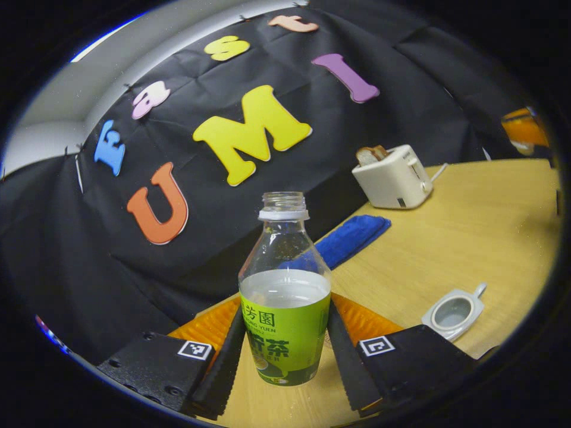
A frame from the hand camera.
- What's the as-the-crow-flies distance from point 190,202 to point 250,310, in mm?
- 579 millimetres
- Estimate depth: point 432,233. Report lengths in mm.
- 280 millimetres
- In this photo, does point 336,189 lie less than 1000 millimetres from the point the shot was taken from?
- Yes
- From this vantage point, how far off is point 250,310, in mm?
- 92 millimetres
- Tell me the distance between point 414,272 and point 350,306. Report lengths in mm.
- 214 millimetres
- Estimate how far from the lens point 350,306 is. Report lengths in mm.
- 102 millimetres
- depth from camera for point 190,202
Report lengths in mm.
- 577 millimetres
